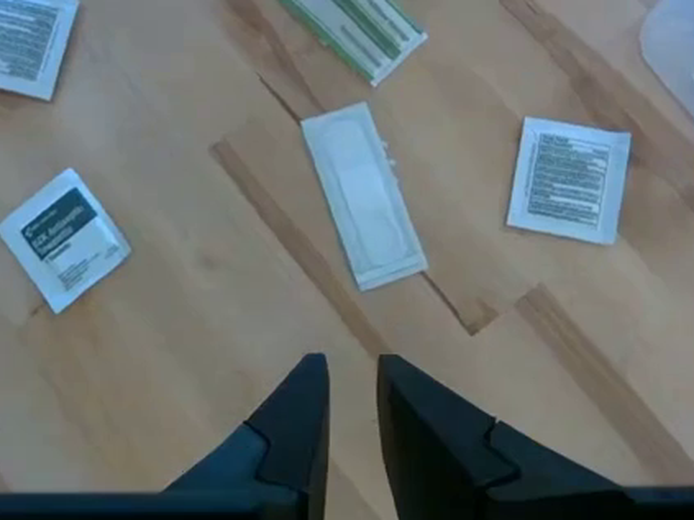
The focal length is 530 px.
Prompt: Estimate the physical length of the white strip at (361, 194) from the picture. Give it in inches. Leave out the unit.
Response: 3.6

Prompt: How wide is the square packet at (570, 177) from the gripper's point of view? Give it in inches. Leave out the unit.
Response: 2.1

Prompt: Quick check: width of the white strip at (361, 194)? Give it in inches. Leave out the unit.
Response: 1.4

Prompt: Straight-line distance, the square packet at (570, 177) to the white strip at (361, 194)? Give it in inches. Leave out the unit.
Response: 4.0

